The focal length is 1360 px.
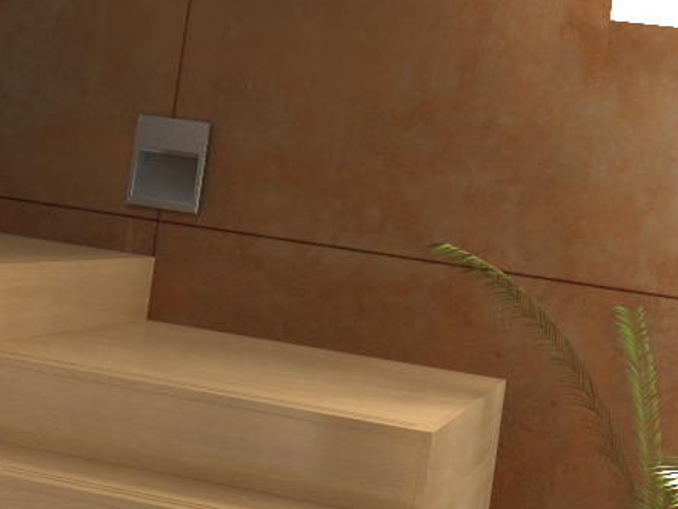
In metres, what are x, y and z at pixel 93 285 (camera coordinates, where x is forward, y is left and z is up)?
(3.60, 0.64, -0.08)

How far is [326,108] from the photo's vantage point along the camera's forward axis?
3.82 m

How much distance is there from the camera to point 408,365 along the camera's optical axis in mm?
3733

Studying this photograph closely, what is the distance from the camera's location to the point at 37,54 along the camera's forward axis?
4.06 meters

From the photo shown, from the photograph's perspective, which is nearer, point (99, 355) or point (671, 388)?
point (99, 355)

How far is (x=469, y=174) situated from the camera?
3.72m

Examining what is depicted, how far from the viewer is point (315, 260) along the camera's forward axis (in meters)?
3.84

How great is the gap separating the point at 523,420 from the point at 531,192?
0.61m

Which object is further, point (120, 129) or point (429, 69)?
point (120, 129)

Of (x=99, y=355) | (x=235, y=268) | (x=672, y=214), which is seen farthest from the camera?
(x=235, y=268)

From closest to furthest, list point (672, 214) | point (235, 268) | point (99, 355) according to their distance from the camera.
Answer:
point (99, 355) → point (672, 214) → point (235, 268)

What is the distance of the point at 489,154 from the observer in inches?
146

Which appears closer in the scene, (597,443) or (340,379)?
(340,379)

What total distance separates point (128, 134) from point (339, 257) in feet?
2.39

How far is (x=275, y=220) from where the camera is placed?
12.7 ft

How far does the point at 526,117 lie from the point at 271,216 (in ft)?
2.54

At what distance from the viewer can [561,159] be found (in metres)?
3.65

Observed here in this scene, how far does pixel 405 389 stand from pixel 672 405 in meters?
0.79

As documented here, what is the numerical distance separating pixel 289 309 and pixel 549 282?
73 cm

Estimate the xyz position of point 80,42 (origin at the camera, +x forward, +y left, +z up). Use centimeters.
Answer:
(402, 76, 63)

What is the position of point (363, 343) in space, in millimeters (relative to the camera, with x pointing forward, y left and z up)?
(3804, -69, -244)

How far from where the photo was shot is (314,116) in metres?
3.83

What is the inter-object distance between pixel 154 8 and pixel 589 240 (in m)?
1.42
